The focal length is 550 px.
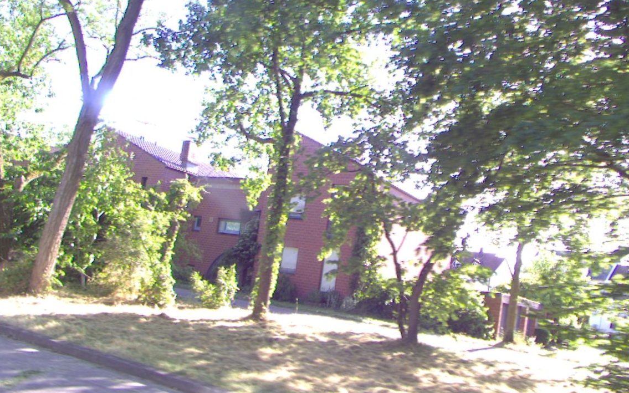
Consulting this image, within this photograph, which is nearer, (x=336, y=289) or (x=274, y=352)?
(x=274, y=352)

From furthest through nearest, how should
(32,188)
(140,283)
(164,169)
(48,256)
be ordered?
(164,169), (32,188), (140,283), (48,256)

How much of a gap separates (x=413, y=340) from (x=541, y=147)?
307 inches

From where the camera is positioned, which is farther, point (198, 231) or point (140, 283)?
point (198, 231)

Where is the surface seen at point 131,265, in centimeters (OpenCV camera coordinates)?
(-466, 172, 1412)

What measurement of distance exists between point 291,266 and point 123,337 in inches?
690

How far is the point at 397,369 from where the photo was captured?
9176mm

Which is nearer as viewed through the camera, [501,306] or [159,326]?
[159,326]

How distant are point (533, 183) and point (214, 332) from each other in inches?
259

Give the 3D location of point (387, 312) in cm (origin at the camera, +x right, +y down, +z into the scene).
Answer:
(309, 468, 2252)

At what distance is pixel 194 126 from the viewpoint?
743 inches

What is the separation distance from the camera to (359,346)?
11589 mm

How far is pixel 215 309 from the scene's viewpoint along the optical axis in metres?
15.4

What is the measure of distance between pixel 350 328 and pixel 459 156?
36.9 feet

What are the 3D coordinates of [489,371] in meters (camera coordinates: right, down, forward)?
(3.66, 3.51, 10.92)

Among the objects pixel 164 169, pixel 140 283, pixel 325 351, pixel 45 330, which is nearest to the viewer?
pixel 45 330

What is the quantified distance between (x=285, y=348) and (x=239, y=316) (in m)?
4.34

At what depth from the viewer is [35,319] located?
930 centimetres

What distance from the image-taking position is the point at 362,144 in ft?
44.7

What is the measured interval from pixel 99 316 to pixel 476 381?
7154 mm

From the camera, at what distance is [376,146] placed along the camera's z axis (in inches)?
560

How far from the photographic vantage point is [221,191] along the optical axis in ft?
104

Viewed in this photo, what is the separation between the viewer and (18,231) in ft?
57.6
